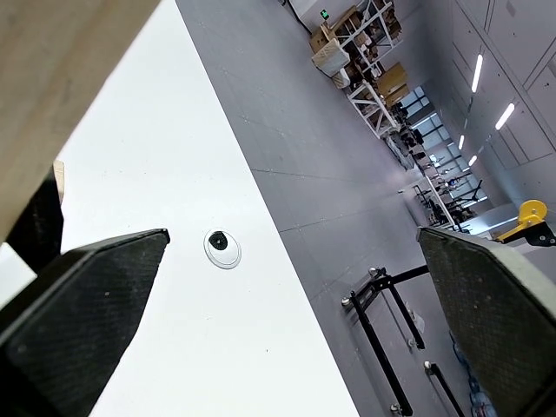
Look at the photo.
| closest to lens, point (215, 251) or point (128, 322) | point (128, 322) |
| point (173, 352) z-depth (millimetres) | 243 |
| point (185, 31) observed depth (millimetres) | 525 |
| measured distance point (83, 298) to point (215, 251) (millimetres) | 279 |
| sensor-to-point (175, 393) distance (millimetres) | 229 |
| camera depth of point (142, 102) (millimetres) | 355 |
